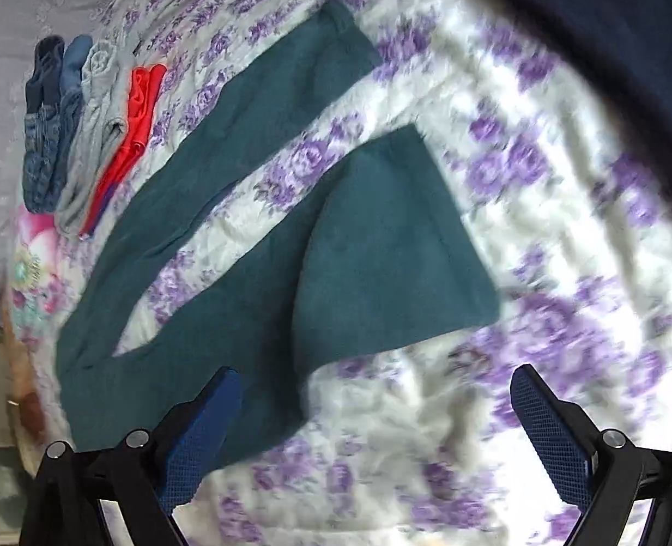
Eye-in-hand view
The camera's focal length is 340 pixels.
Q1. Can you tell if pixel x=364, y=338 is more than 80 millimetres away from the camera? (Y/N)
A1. Y

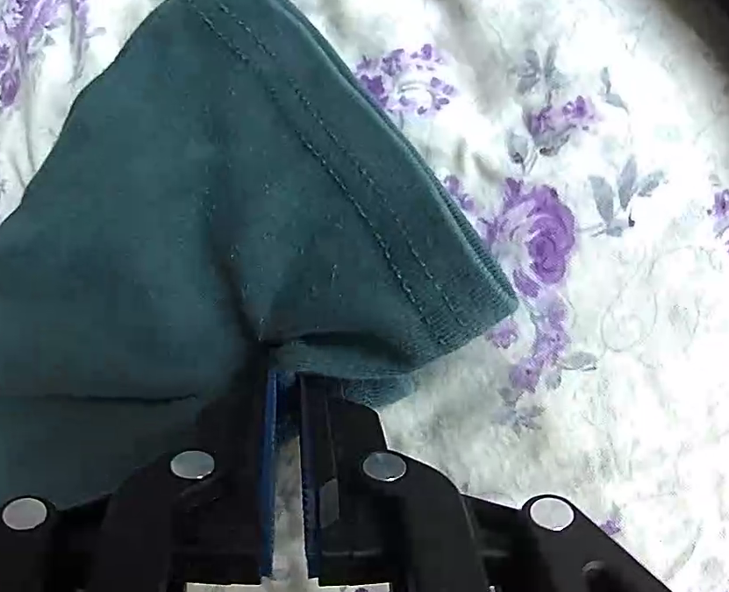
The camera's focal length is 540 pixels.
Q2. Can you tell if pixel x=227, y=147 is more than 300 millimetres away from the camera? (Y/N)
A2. N

